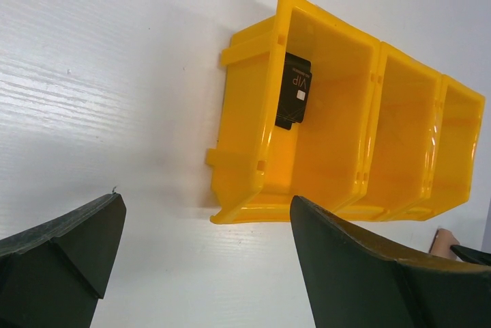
### Determine how far the end effector tips are from the black card.
A: 29.7 cm
B: 20.8 cm
B

